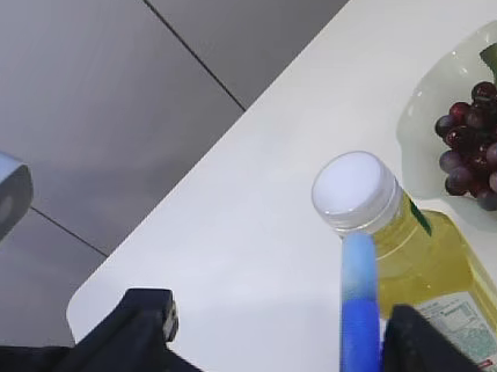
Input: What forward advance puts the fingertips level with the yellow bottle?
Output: Roughly 156 mm
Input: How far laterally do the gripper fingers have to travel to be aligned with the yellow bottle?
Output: Right: 86 mm
